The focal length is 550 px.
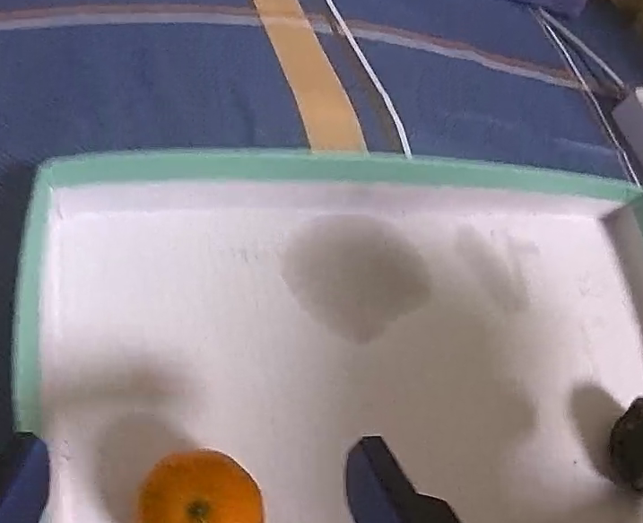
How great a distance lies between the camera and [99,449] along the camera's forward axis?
0.483 feet

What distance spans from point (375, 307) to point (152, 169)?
0.306 ft

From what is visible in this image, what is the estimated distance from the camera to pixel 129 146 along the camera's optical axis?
0.196 metres

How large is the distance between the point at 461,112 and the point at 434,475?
0.180 meters

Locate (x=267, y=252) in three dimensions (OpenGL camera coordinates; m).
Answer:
(-0.019, 0.003, -0.196)

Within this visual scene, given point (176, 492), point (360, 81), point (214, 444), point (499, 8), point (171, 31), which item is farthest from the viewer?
point (499, 8)

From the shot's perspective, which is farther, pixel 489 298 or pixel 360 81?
pixel 360 81

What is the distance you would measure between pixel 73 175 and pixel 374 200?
0.113 meters

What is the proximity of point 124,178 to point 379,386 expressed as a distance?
0.366 feet

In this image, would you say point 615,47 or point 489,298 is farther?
point 615,47

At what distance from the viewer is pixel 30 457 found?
0.094 meters

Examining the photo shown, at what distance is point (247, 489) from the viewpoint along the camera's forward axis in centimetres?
13.6

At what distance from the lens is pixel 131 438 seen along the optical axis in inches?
5.99

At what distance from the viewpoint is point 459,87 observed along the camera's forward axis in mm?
287

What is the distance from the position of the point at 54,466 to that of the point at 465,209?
0.622 feet

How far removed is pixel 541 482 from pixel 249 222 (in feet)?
0.508

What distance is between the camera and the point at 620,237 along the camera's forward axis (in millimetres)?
276

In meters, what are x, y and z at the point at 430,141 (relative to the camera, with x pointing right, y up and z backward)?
(0.053, 0.056, -0.252)

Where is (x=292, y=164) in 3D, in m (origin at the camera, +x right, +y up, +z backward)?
(-0.009, 0.033, -0.186)

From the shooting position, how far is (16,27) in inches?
8.15

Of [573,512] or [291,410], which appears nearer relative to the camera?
[291,410]

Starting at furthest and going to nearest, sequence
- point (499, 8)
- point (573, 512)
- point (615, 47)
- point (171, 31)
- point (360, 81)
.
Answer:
point (615, 47)
point (499, 8)
point (360, 81)
point (171, 31)
point (573, 512)

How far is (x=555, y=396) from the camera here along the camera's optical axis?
0.218 m
